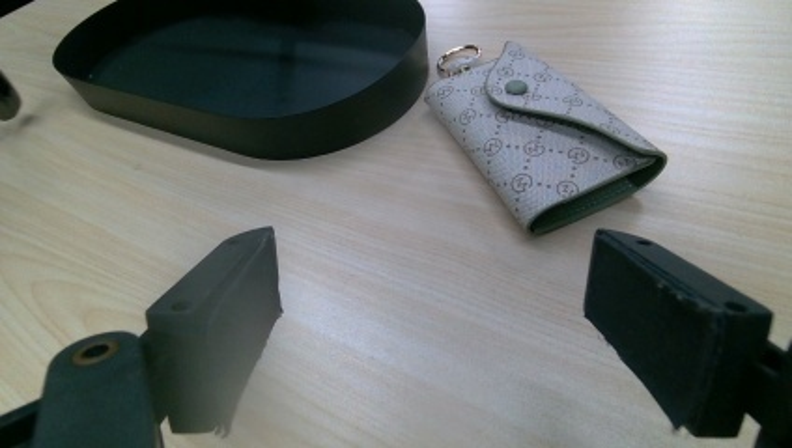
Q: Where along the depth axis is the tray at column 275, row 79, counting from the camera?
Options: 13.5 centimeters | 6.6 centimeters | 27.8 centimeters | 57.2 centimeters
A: 27.8 centimeters
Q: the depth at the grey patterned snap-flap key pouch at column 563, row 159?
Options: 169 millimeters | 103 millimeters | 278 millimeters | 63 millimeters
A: 169 millimeters
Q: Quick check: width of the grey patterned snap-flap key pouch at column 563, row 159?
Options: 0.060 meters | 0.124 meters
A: 0.060 meters
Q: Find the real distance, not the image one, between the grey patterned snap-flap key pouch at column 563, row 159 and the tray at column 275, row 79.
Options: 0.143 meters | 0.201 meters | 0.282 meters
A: 0.201 meters
